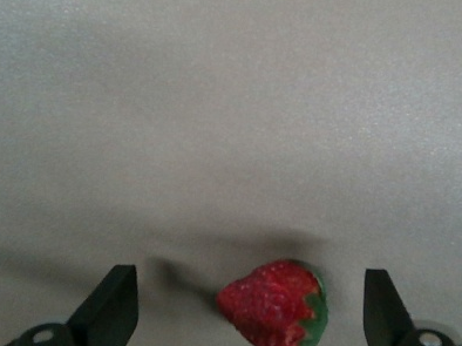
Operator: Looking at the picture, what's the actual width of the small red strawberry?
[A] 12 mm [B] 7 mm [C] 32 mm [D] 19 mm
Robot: [C]
